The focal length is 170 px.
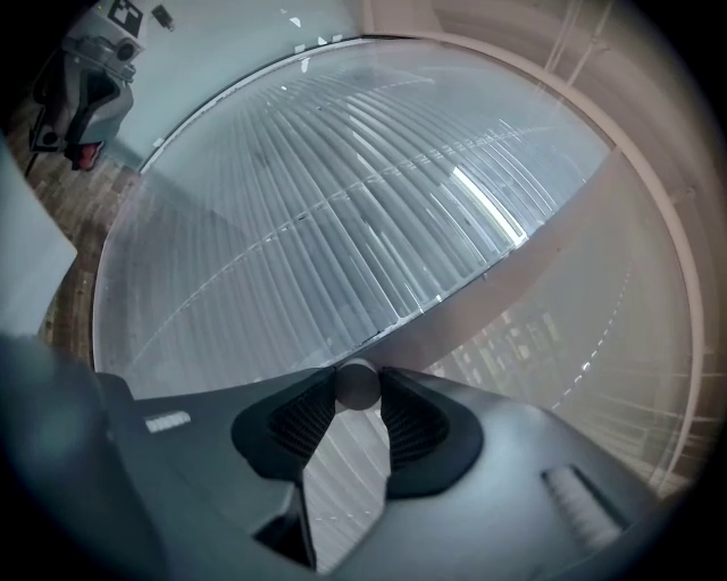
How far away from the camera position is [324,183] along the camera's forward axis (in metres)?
0.172

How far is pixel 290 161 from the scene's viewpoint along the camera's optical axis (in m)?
0.193

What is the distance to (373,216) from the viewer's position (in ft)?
0.493

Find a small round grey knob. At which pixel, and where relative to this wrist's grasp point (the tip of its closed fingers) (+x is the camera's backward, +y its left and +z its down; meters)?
[357, 384], offset (0.008, -0.005, 0.009)

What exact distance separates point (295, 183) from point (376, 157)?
0.099 m

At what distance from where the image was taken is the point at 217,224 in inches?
7.49

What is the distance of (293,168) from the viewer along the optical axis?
18.8 centimetres

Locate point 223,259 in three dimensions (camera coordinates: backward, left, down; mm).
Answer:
(-172, 164, -30)

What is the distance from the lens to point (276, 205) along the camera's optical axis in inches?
6.91

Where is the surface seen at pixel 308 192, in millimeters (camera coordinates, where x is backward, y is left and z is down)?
(-172, 58, -101)

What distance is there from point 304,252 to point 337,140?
17.1 centimetres

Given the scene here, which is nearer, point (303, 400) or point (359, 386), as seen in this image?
point (303, 400)

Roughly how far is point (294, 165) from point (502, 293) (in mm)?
263

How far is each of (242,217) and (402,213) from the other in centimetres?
19.0

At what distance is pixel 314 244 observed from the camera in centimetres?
15.4

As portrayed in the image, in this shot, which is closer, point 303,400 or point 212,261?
point 303,400

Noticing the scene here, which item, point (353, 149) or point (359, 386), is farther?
point (353, 149)

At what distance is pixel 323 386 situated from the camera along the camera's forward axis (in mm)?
83
